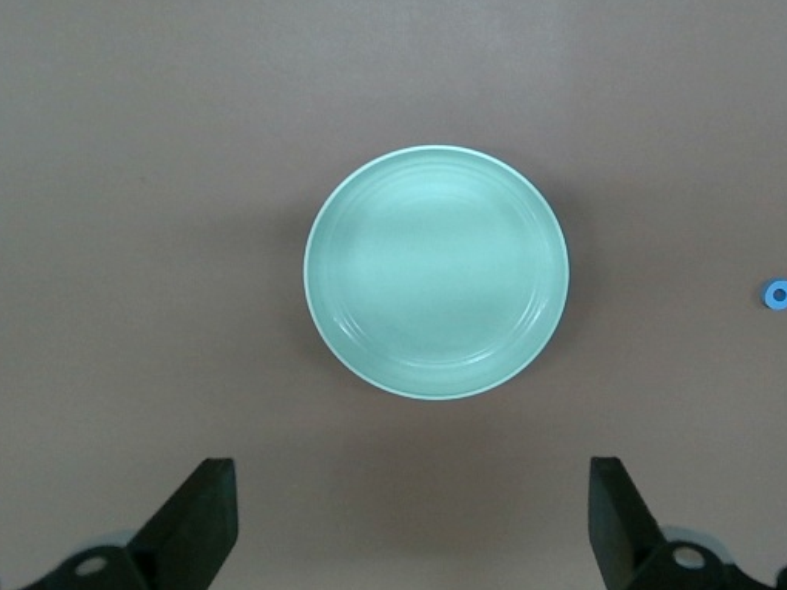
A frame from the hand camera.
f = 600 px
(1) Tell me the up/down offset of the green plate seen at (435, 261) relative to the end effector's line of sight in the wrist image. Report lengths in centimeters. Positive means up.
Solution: +2.2
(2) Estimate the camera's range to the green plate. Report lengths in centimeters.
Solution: 46.5
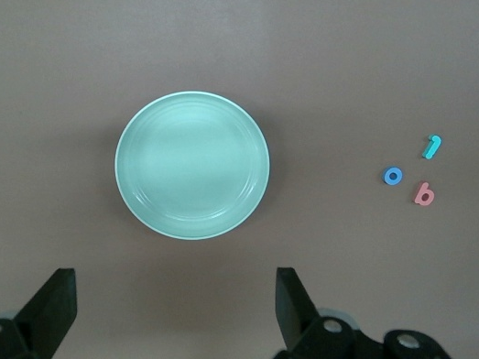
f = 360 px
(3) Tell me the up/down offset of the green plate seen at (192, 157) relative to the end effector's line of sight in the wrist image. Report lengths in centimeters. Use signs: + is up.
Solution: +1.7
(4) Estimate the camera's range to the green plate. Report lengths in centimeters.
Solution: 47.3
